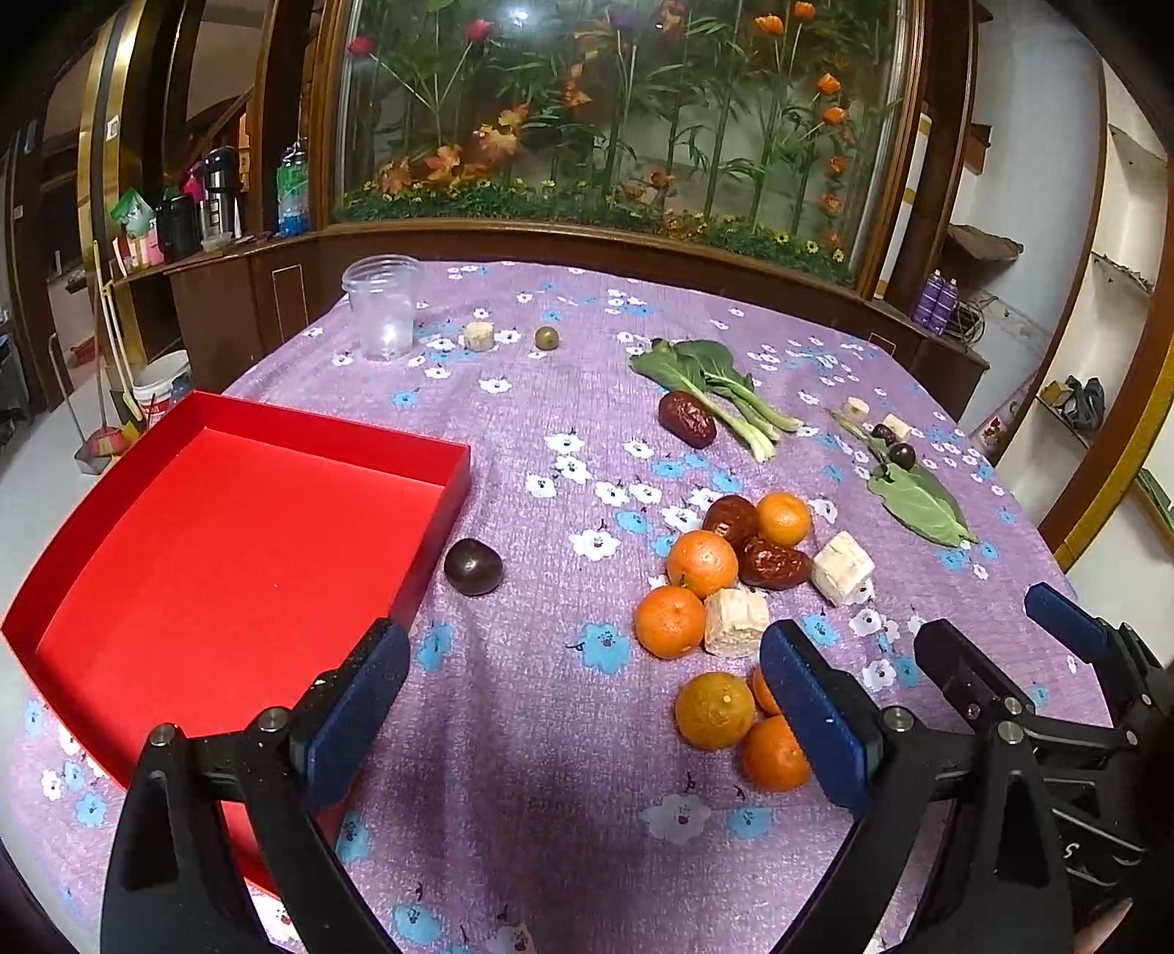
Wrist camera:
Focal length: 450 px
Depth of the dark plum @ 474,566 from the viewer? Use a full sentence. Relative to the camera, the dark plum @ 474,566 sits at a depth of 20.7 cm.
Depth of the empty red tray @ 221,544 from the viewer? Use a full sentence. Relative to the camera, the empty red tray @ 221,544 sits at a depth of 19.4 cm.
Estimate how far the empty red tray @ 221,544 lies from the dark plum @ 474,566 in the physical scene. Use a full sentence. The empty red tray @ 221,544 lies at a distance from the dark plum @ 474,566 of about 15.6 cm.
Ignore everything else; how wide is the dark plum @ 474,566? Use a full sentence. The dark plum @ 474,566 is roughly 2.9 cm across.
